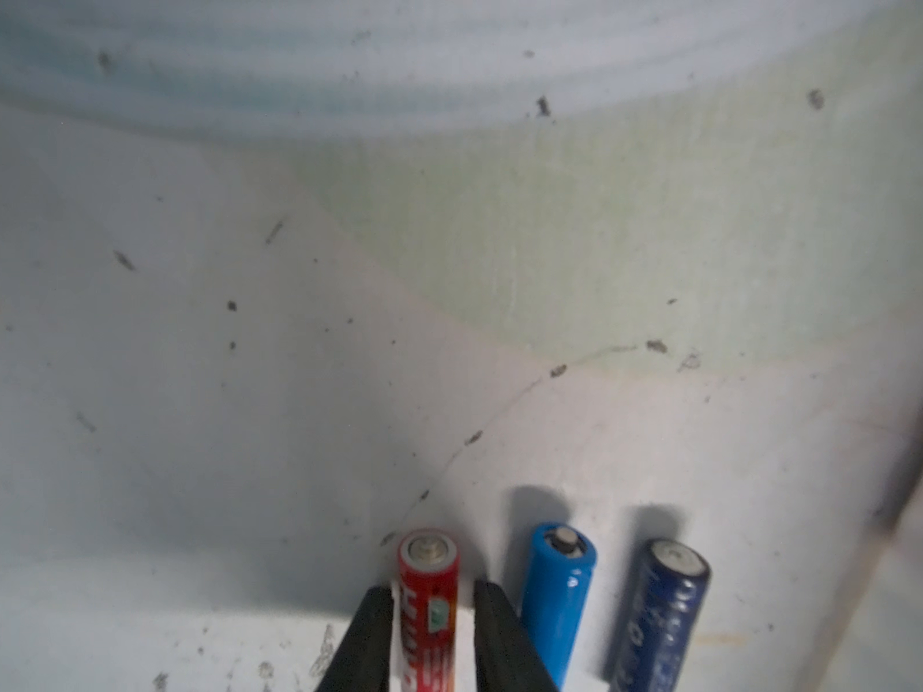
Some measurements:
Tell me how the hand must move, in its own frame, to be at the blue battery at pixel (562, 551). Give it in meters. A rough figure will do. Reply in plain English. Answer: Looks like 0.03 m to the right, 0.02 m up and 0.00 m back.
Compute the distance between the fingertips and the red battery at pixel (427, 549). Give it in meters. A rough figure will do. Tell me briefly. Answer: About 0.02 m from the red battery at pixel (427, 549).
